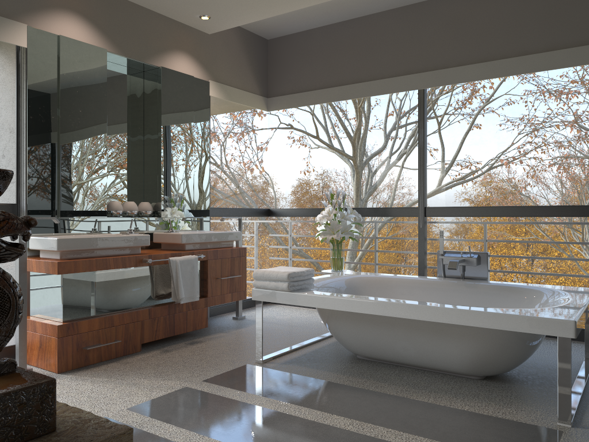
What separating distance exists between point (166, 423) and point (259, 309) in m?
1.14

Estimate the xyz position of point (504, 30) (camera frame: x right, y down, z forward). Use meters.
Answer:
(1.79, -1.58, 4.35)

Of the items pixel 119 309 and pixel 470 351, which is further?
pixel 119 309

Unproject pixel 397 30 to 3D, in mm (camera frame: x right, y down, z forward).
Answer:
(987, -1785, 4905)

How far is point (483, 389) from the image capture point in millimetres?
2922

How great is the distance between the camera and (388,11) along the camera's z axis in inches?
195

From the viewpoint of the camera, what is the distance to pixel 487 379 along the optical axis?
3108mm

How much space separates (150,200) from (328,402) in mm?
2598

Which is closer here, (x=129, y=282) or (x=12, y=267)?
(x=129, y=282)

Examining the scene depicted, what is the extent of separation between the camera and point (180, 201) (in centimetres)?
466

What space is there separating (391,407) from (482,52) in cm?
323

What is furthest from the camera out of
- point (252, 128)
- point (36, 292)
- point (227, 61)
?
point (252, 128)

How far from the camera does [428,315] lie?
2789mm

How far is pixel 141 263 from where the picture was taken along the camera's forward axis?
3.75 meters

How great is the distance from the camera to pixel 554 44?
13.6 feet

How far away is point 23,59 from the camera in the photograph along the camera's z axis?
354 centimetres

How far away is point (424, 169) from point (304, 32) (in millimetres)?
2040

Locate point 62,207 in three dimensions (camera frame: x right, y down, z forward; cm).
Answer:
(-169, -6, 372)

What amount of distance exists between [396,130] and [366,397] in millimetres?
16430

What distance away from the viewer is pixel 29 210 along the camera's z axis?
11.6 feet

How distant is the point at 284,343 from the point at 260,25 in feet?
10.8

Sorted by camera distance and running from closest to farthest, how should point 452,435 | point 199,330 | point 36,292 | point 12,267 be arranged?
point 452,435 → point 36,292 → point 199,330 → point 12,267
